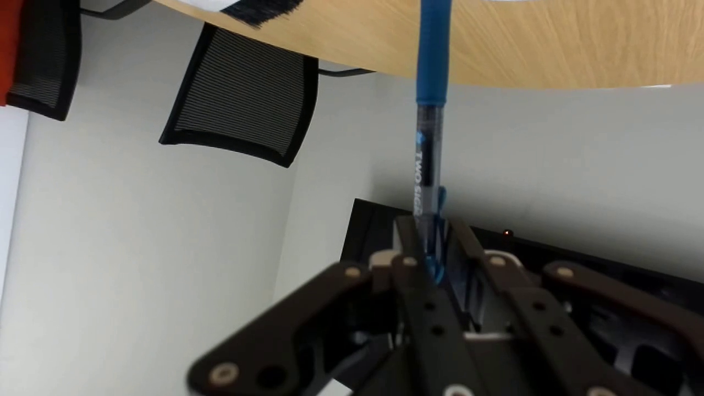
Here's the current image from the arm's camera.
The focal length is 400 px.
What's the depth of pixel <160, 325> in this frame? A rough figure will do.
around 64 in
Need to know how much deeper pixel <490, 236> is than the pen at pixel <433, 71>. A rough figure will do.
around 47 in
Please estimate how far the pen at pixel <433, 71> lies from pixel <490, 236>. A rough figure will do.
around 50 in
